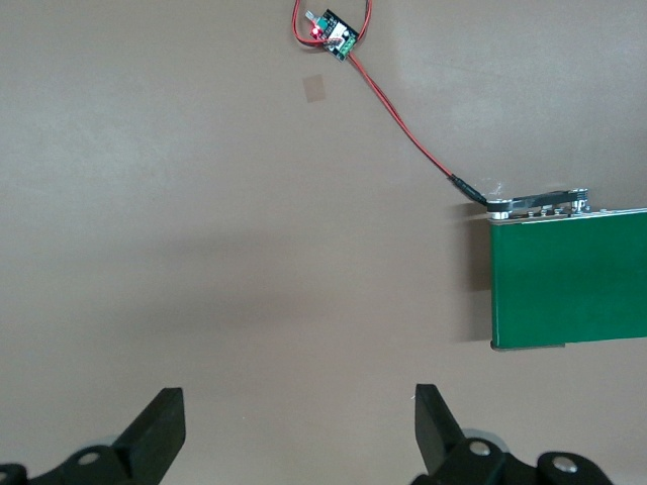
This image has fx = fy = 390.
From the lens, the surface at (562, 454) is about 10.0 cm away.
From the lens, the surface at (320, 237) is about 51.5 cm away.
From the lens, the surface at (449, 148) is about 48.3 cm away.
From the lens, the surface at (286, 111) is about 48.4 cm away.
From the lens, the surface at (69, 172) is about 51.2 cm away.
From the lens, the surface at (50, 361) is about 57.4 cm away.
